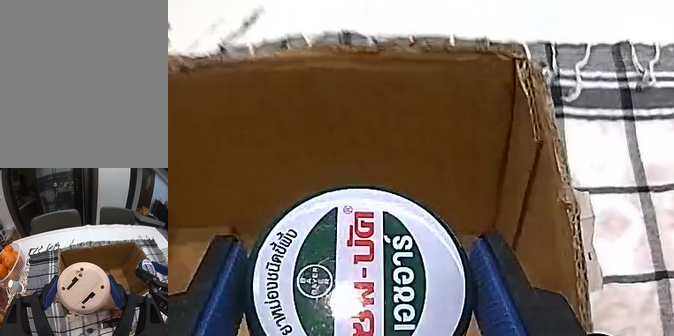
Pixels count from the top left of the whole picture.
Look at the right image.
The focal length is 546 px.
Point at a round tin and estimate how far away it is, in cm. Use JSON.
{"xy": [358, 294], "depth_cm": 10.5}
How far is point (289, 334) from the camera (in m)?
0.100
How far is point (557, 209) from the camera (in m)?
0.162
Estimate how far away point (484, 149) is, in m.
0.233
